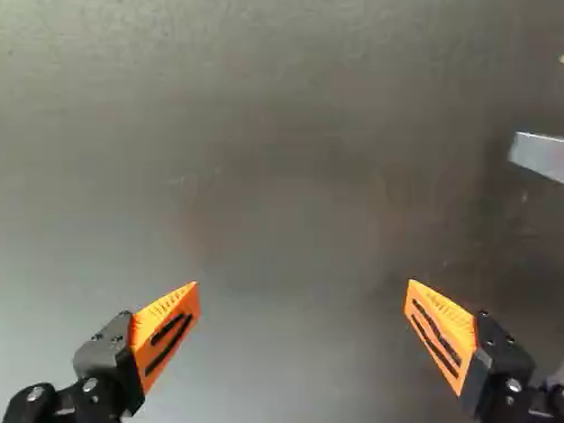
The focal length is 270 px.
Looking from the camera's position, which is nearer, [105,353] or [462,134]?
[105,353]

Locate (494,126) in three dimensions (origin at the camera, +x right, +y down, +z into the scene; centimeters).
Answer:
(14.2, -5.7, 17.0)

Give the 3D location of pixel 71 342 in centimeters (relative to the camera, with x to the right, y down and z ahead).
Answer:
(-18.5, 11.6, 23.7)

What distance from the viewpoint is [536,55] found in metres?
0.155

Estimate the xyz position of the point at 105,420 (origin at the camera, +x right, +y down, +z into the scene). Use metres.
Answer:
(-0.061, 0.072, 0.090)

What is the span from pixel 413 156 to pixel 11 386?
1.392 feet

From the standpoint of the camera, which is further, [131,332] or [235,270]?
[235,270]

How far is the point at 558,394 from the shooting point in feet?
0.285

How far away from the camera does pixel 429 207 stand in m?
0.188

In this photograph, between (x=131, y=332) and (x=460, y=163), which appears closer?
(x=131, y=332)

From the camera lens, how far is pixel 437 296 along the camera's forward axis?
14.4cm

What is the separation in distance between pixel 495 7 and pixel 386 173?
0.357 feet

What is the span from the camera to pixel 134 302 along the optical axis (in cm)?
21.8

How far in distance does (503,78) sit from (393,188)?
94mm

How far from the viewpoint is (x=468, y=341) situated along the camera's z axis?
0.366 feet

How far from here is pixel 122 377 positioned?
109 mm

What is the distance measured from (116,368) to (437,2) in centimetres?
23.6

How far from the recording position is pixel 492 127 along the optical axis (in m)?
0.171

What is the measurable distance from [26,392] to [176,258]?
0.108 metres

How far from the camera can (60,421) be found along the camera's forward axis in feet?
0.327

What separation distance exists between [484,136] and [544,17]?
7.1 cm
